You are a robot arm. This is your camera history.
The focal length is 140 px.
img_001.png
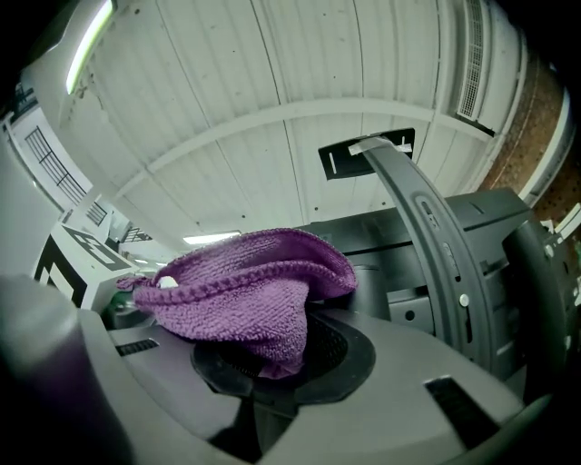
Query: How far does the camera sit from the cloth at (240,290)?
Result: 63 millimetres
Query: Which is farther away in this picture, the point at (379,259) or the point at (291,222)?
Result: The point at (291,222)
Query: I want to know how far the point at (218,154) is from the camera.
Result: 1303 millimetres
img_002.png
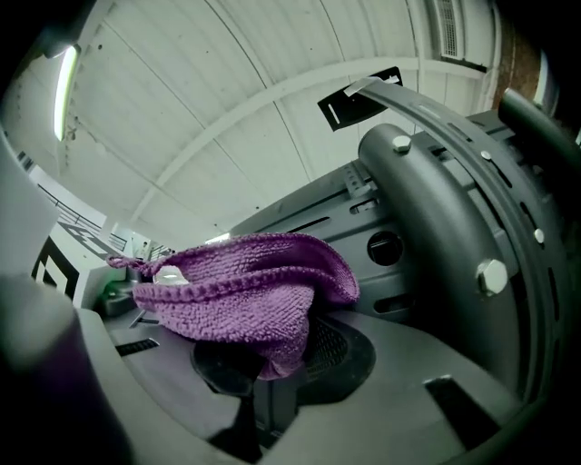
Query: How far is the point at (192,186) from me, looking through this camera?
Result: 1658 millimetres
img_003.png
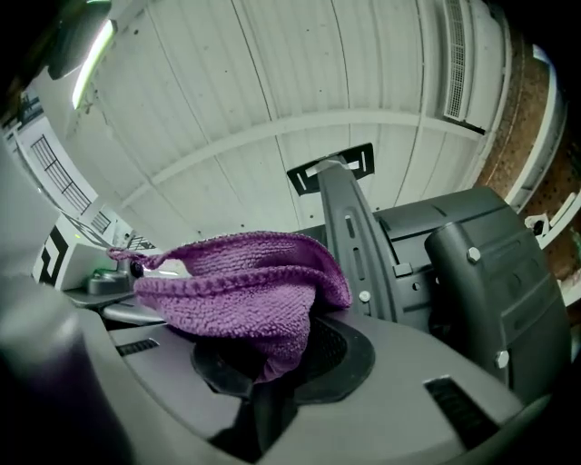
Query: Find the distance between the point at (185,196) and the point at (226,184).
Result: 759 millimetres
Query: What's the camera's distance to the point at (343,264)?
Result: 164 millimetres
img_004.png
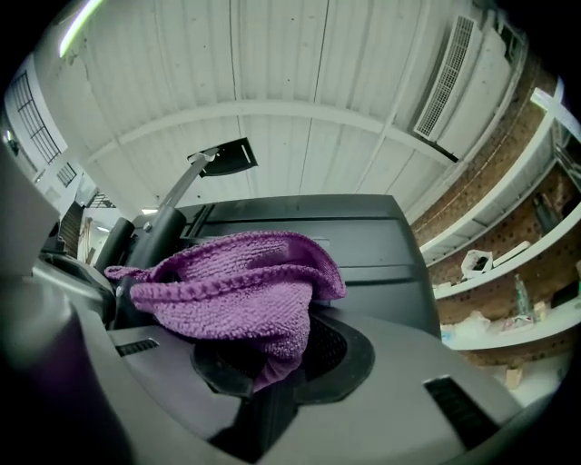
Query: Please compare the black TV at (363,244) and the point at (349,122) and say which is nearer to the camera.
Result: The black TV at (363,244)
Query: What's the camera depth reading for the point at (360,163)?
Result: 1397 millimetres
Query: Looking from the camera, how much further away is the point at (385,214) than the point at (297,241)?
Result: 199 millimetres
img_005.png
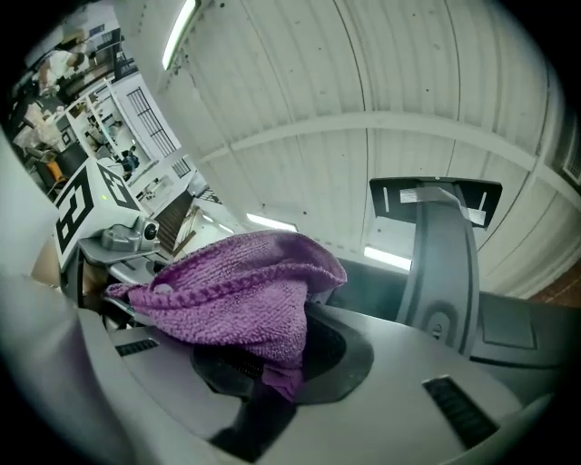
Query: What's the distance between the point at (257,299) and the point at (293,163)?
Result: 1812 millimetres
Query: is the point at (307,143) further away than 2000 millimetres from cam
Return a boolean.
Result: False
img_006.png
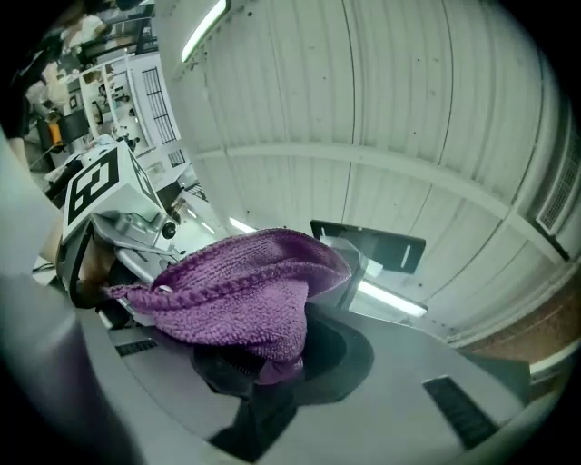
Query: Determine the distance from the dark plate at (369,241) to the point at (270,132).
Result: 1713 millimetres
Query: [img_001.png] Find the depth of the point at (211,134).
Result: 964 millimetres
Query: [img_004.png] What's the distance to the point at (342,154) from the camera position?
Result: 1351 millimetres
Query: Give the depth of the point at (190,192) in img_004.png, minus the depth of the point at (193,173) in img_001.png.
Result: 480 millimetres
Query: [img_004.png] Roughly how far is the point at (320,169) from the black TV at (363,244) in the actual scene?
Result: 1555 millimetres
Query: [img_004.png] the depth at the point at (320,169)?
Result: 1544 millimetres
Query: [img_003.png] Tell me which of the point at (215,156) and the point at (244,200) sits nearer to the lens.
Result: The point at (215,156)
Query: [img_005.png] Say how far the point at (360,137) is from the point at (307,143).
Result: 562 millimetres
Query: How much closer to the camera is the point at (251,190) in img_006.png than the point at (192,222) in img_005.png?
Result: 2683 millimetres
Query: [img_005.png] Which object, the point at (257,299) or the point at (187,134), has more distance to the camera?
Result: The point at (187,134)
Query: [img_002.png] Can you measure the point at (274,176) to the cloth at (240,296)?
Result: 1841 millimetres
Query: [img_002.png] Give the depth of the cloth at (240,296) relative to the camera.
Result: 61 millimetres
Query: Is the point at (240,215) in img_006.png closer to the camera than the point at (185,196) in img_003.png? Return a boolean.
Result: False
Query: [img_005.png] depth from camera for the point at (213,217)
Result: 5829 millimetres
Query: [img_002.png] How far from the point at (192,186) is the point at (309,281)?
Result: 2209 millimetres
